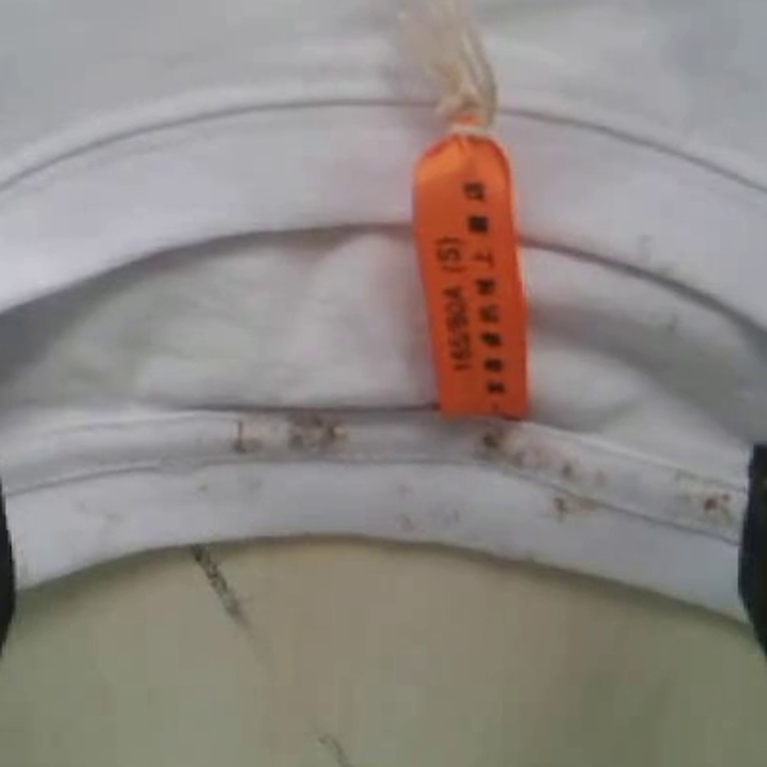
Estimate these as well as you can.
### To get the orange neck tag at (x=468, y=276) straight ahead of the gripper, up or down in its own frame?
To aim directly at the orange neck tag at (x=468, y=276), the end effector must shift, in its own frame, up.

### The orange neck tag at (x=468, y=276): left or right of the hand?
For the orange neck tag at (x=468, y=276), it's right.

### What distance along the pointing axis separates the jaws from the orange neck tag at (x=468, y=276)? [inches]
The orange neck tag at (x=468, y=276) is 1 inch ahead.

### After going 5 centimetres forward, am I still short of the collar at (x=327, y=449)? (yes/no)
No.

